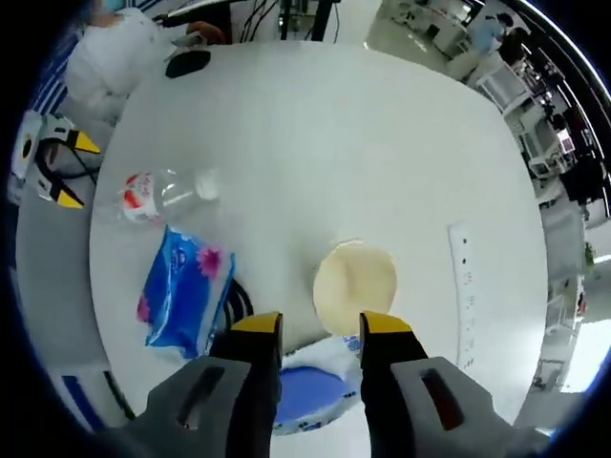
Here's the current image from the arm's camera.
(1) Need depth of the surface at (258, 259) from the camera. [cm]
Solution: Approximately 21.1 cm
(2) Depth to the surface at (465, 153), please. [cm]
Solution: Approximately 32.6 cm
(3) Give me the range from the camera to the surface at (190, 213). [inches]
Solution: Approximately 8.1 in
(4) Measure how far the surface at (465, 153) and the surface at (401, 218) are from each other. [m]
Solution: Approximately 0.256 m
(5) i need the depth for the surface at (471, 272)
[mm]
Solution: Approximately 261 mm
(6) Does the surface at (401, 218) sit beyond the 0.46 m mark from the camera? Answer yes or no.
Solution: No
